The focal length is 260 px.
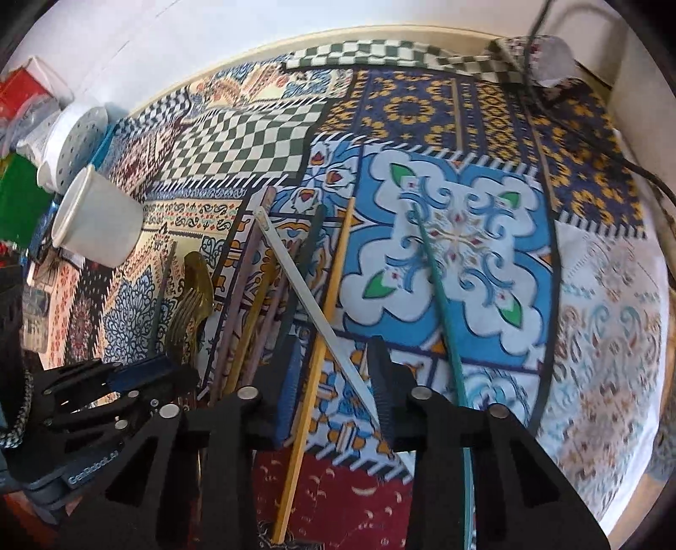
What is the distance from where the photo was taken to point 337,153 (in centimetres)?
17.2

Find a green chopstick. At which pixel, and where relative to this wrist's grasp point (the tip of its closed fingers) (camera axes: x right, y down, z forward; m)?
(438, 295), offset (0.055, -0.028, -0.002)

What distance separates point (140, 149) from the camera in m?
0.31

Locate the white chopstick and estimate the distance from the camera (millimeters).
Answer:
(313,309), 140 millimeters

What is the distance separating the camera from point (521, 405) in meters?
0.10

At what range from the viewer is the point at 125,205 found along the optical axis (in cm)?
20.4

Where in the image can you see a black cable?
(591,139)

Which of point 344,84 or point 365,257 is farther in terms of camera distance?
point 344,84

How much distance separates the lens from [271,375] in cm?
8.8

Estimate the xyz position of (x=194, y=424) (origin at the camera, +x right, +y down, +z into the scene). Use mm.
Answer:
(-43, 45, 65)

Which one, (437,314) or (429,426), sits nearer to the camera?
(429,426)

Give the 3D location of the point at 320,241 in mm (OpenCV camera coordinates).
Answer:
(-6, -23, 158)

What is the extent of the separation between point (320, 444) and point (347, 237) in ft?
0.39

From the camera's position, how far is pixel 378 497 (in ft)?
0.35

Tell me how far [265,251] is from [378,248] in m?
0.07

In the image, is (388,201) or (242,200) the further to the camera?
(242,200)

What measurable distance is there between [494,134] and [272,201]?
0.18m

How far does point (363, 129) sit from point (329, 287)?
130 mm

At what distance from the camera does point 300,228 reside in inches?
6.55

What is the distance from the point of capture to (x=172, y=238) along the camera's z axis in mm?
202
